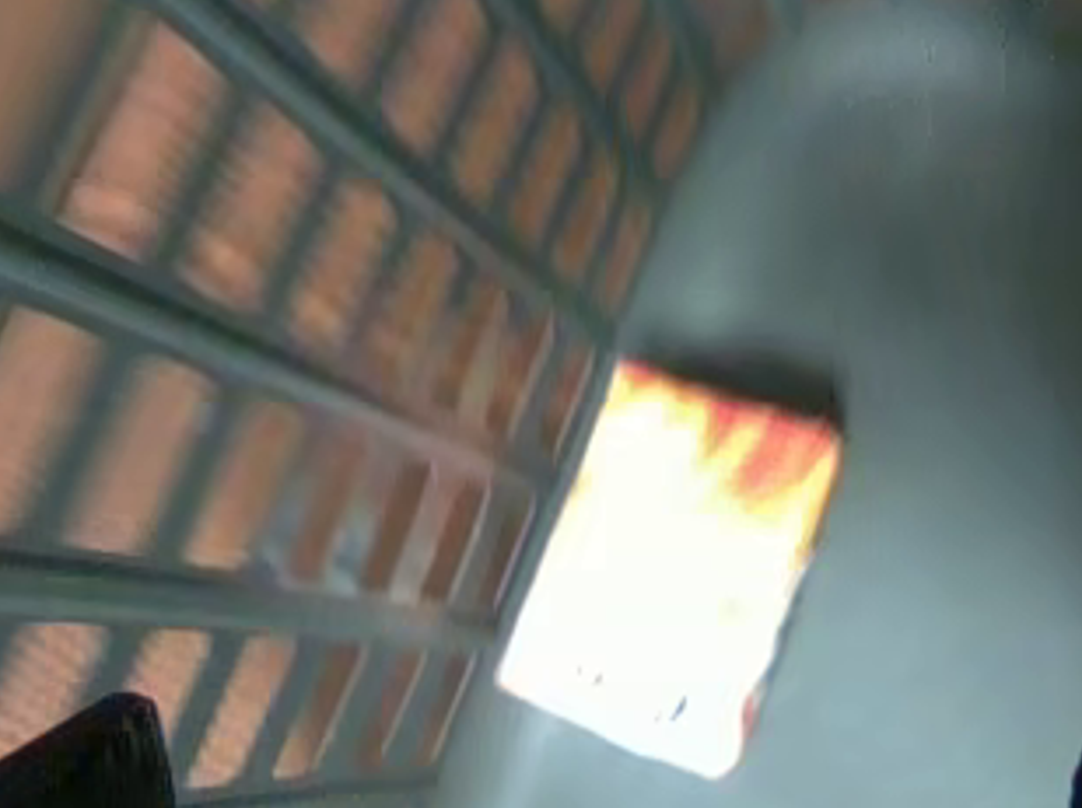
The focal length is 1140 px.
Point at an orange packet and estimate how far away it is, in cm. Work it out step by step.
Pixel: (670, 571)
Endpoints: (610, 735), (733, 397)
Size in the image = sqrt((733 - 610)^2 + (735 - 397)^2) = 360 px
Physical size ≈ 7.5 cm
Distance from the camera = focal length * physical size / size in the image = 1140 * 7.5 / 360 = 23.8 cm
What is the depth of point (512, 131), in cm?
20.3
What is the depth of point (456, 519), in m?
0.227
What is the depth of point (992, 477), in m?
0.246
